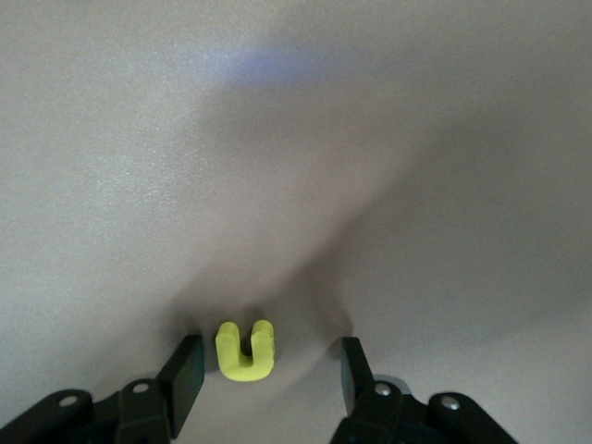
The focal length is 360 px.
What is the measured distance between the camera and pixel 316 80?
12.5cm

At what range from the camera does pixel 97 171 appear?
0.433 feet

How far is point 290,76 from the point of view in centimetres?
12.4

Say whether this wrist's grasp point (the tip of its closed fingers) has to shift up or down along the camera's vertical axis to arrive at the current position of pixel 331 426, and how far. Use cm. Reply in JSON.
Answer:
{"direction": "down", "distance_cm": 3.6}

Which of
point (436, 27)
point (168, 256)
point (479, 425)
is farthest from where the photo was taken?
point (168, 256)

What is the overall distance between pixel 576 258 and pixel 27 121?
0.218 m

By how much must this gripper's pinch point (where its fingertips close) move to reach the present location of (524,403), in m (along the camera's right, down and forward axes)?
(0.116, 0.024, 0.002)

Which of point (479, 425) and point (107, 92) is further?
point (107, 92)

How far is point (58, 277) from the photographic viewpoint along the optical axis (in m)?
0.143

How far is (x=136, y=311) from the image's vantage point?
0.486 ft

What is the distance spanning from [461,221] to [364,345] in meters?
0.066

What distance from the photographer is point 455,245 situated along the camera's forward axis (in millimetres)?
143

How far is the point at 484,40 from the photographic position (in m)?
0.122

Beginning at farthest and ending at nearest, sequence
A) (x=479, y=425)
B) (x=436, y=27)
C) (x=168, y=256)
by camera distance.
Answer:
(x=168, y=256) → (x=436, y=27) → (x=479, y=425)

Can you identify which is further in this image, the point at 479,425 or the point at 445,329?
the point at 445,329

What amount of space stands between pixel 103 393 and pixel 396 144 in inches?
6.49

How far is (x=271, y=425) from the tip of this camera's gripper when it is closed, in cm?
3.4

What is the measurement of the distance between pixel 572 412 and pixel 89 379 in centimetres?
22.2

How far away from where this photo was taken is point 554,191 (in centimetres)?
13.7

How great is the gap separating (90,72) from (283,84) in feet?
0.220

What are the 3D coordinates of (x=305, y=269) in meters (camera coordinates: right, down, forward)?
(0.003, 0.019, 0.144)

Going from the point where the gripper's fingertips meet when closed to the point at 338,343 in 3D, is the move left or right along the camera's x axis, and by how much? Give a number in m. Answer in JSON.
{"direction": "right", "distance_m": 0.028}

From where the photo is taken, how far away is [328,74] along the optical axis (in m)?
0.124

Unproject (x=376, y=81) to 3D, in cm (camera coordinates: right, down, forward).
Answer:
(2.7, -5.0, 12.5)

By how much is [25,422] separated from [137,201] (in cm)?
7.5

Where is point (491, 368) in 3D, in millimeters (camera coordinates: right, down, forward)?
(87, 65, 160)

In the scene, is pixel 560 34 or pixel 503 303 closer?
pixel 560 34
